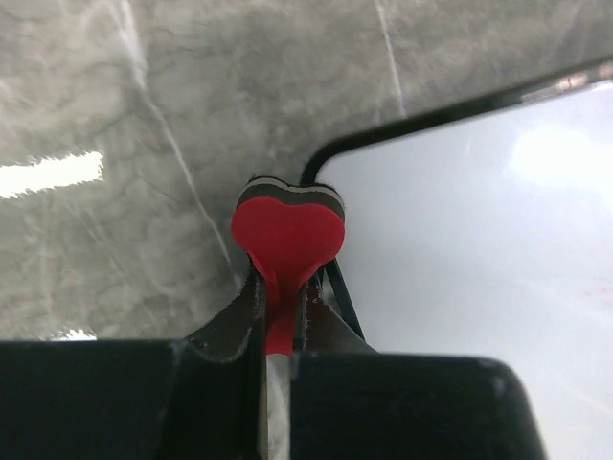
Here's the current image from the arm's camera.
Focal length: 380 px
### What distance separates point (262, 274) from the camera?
12.5 cm

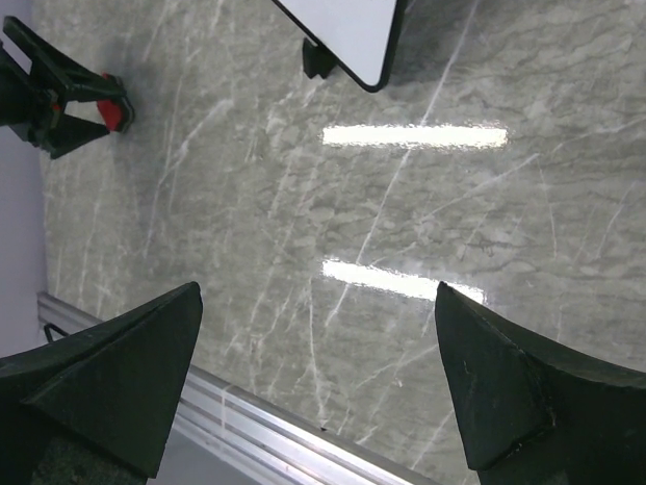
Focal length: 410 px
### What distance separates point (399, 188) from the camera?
32.2 cm

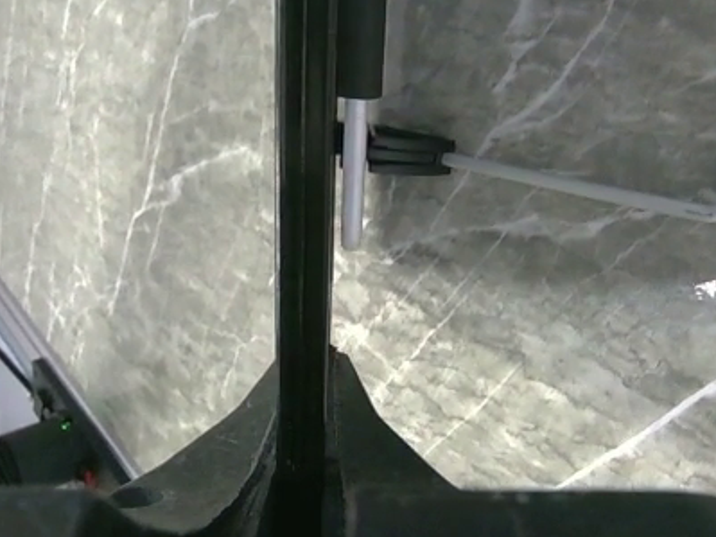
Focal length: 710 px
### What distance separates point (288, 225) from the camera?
9.4 cm

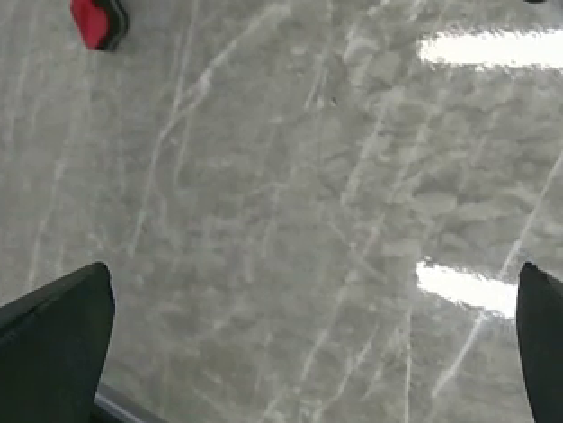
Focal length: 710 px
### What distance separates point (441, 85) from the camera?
35.8 cm

